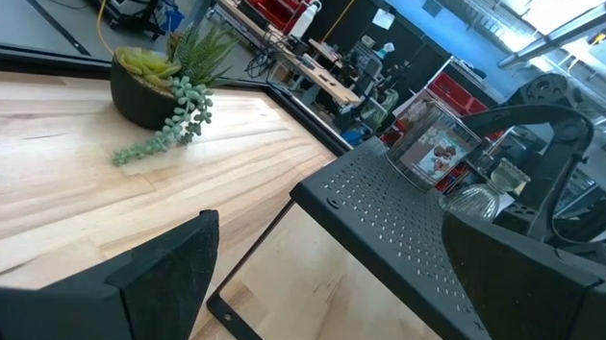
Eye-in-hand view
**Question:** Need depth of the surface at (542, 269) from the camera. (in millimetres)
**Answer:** 67mm

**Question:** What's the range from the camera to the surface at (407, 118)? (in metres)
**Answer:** 0.406m

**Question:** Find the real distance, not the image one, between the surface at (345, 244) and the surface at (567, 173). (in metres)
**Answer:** 0.480m

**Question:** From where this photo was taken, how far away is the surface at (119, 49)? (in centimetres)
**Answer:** 32.7cm

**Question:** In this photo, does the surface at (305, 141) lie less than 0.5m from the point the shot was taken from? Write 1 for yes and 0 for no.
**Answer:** 0

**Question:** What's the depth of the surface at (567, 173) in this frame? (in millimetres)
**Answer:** 471mm

